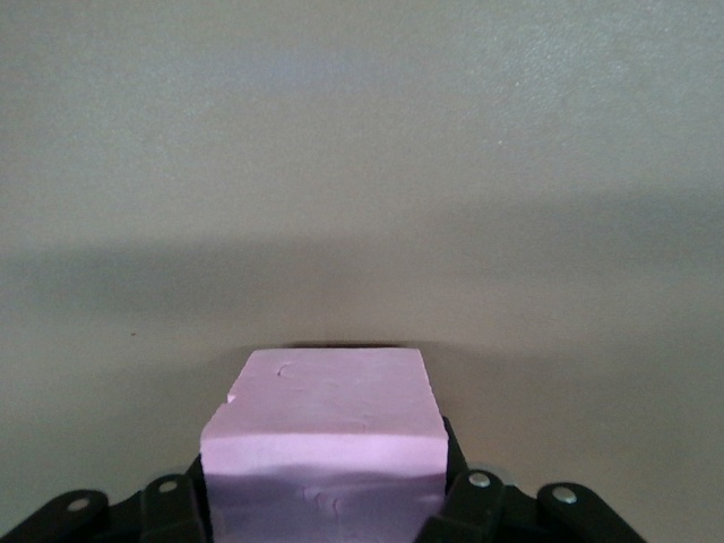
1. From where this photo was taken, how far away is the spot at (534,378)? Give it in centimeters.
That's 18.1 cm.
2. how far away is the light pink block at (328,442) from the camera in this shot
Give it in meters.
Roughly 0.109 m from the viewpoint.
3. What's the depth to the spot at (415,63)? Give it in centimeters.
I'd estimate 15.4 cm.
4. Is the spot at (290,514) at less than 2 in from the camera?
no
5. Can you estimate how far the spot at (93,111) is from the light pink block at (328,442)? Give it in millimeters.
Close to 146 mm.
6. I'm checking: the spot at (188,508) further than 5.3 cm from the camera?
yes
